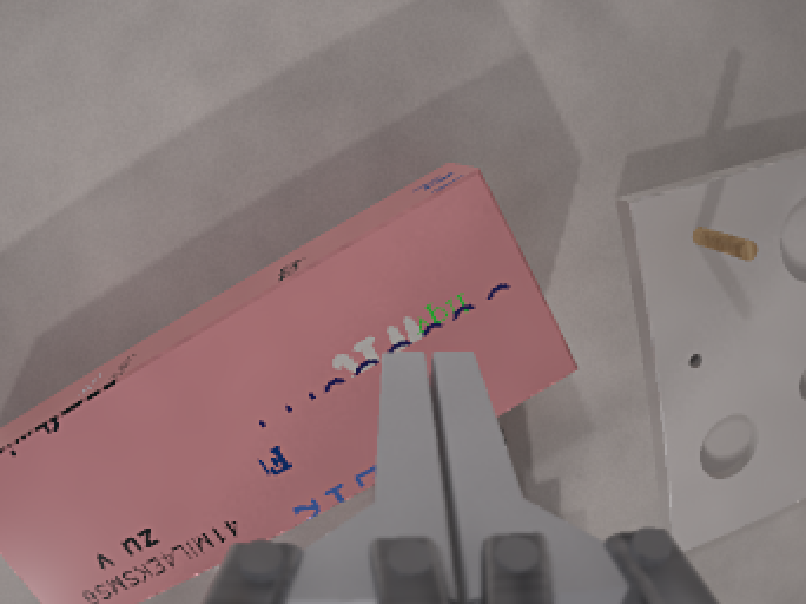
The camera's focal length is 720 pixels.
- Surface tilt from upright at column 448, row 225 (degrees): 90
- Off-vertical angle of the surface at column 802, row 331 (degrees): 90
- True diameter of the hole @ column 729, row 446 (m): 0.021
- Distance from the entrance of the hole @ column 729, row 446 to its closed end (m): 0.004
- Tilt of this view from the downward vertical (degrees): 15
